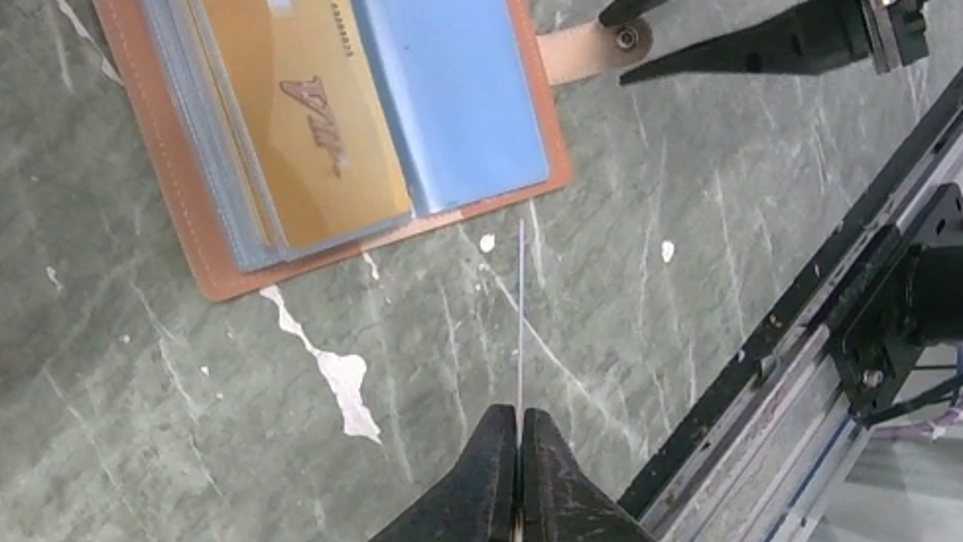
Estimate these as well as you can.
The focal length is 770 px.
Fingertips to the gold card seen at <282, 18>, what's the distance (cm)? Reply in plain English.
roughly 16.5 centimetres
